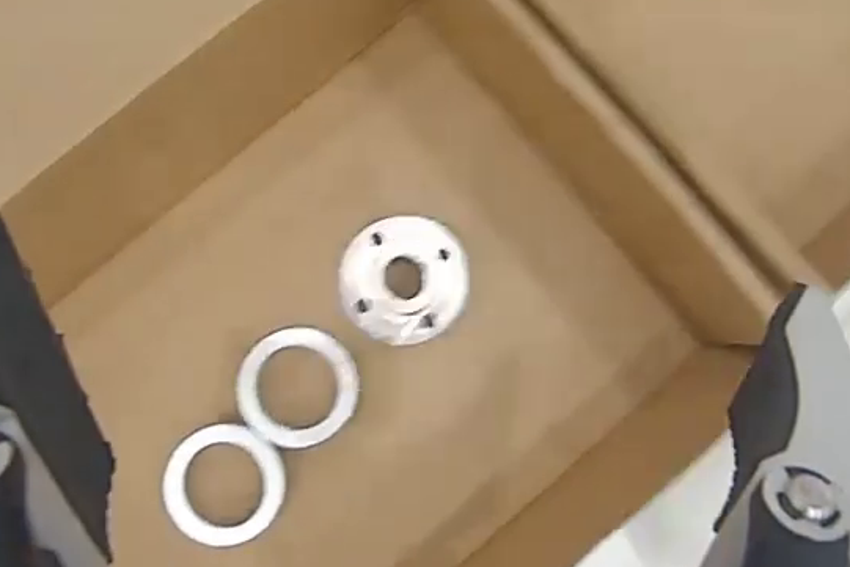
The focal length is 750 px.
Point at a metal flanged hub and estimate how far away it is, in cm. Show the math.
Pixel: (401, 277)
Edges: (403, 215), (403, 344)
Size in pixels = 344 − 215 = 129 px
Real size ≈ 5.6 cm
Distance from the camera = focal length × real size / size in pixels = 750 × 5.6 / 129 = 32.6 cm
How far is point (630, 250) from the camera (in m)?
0.326
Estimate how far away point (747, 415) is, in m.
0.112
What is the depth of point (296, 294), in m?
0.332
